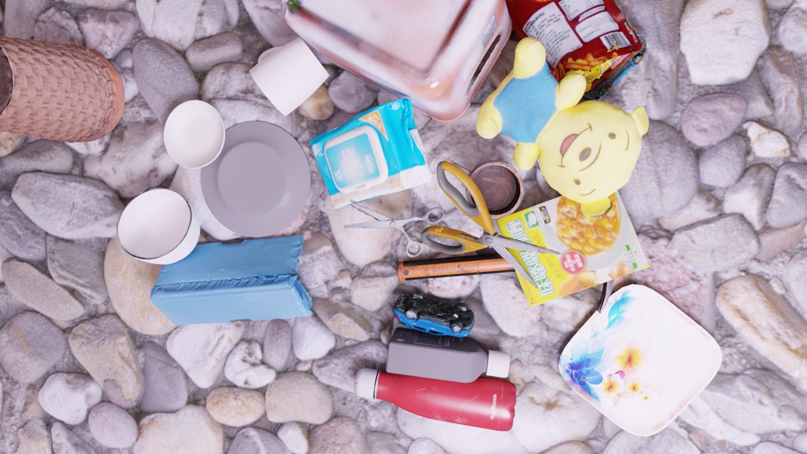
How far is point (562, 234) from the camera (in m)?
0.786
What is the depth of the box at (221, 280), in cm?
90.7
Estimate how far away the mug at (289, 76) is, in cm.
84.7
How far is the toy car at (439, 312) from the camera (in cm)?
86.2
